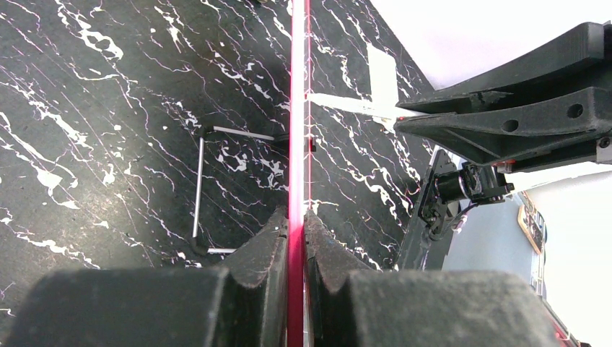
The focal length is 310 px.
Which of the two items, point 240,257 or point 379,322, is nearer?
point 379,322

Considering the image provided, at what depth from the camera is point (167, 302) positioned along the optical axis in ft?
0.101

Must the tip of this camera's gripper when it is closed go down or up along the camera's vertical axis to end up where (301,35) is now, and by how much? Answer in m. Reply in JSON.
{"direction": "up", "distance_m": 0.086}

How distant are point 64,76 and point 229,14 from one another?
0.237 meters

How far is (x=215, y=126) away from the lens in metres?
0.397

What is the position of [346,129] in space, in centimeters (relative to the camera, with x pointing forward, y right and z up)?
(54.7, 8.1, 8.3)

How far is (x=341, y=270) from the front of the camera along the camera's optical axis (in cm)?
7.5

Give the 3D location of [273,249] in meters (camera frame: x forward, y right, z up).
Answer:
(0.090, -0.008, -0.021)

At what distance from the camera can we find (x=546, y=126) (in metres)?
0.178

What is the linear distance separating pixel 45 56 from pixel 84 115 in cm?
6.7

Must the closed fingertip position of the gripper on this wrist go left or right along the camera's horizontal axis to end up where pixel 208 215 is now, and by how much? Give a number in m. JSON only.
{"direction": "left", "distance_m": 0.106}

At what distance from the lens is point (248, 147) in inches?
16.54

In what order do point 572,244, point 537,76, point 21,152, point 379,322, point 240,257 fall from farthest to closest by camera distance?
point 572,244 > point 21,152 > point 537,76 > point 240,257 > point 379,322

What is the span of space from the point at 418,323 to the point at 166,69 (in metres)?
0.414

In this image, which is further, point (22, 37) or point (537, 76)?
point (22, 37)

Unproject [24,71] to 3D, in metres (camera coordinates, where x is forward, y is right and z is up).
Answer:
(0.293, -0.263, 0.100)

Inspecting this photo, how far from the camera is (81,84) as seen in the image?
31.8 centimetres

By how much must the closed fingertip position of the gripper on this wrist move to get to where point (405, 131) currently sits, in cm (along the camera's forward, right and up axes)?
(10.0, 8.7, 5.4)

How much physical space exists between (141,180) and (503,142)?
33.5cm

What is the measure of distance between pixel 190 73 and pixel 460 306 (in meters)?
0.420

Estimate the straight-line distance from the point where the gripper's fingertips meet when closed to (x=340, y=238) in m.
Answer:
0.345

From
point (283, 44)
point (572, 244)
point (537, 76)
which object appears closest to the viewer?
point (537, 76)

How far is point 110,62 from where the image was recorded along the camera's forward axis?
340mm

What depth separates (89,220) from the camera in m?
0.296

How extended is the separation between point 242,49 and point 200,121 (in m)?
0.138

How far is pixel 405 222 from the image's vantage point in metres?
0.584

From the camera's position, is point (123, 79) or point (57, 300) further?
point (123, 79)
